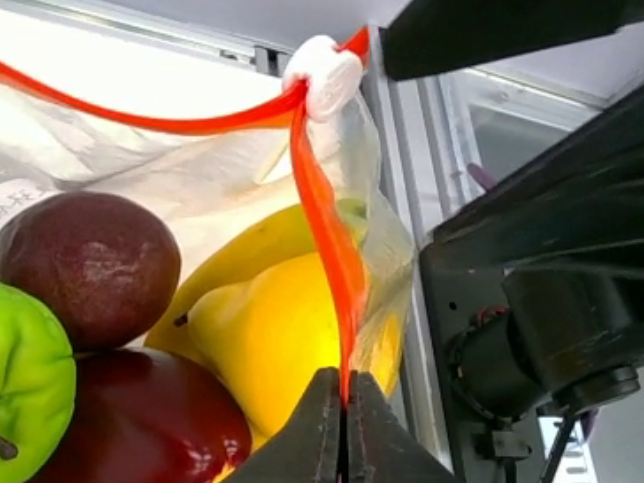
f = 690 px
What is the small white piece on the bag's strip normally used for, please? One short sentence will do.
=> It is slid along the strip to open or close the bag.
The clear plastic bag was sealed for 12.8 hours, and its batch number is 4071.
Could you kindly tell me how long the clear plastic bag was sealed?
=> 12.8 hours
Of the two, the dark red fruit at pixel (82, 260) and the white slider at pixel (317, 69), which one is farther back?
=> dark red fruit
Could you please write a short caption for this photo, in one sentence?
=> A black robotic gripper holds the edge of a clear plastic bag with assorted fruit inside.
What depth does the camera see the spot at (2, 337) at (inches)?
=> 7.4
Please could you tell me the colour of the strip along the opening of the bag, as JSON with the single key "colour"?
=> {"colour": "orange-red"}
